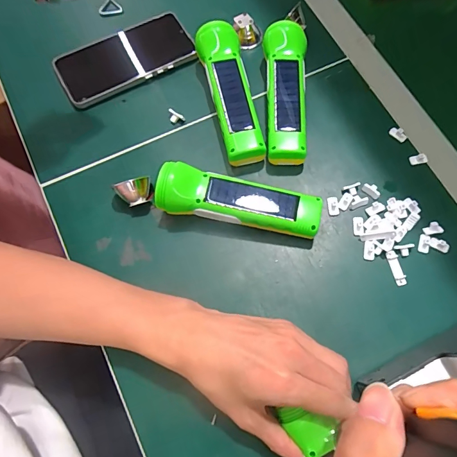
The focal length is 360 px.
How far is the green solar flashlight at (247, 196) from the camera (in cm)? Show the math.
Endpoints: (154, 182), (319, 225)
Actual size ≈ 17.5 cm
Size in pixels = √((319 − 154)² + (225 − 182)²) = 171 px
Depth = focal length × actual size / size in pixels = 360 × 17.5 / 171 = 36.8 cm
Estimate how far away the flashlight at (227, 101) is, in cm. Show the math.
Endpoints: (210, 21), (251, 163)
Actual size ≈ 16.9 cm
Size in pixels = √((251 − 210)² + (163 − 21)²) = 148 px
Depth = focal length × actual size / size in pixels = 360 × 16.9 / 148 = 41.1 cm
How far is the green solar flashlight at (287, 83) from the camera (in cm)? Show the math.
Endpoints: (284, 19), (284, 164)
Actual size ≈ 16.8 cm
Size in pixels = 164 − 19 = 145 px
Depth = focal length × actual size / size in pixels = 360 × 16.8 / 145 = 41.7 cm
